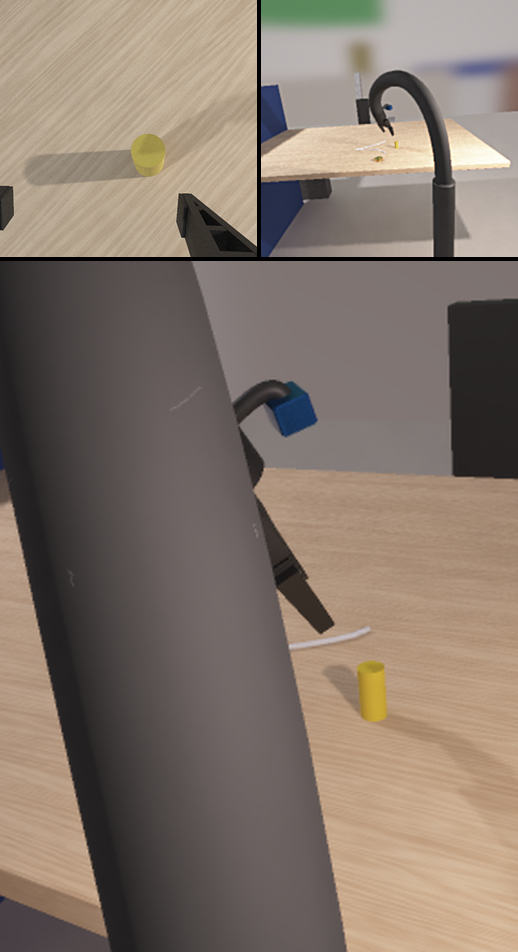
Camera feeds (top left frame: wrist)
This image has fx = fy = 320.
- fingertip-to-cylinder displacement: right by 1.1 inches; up by 0.2 inches; forward by 2.4 inches
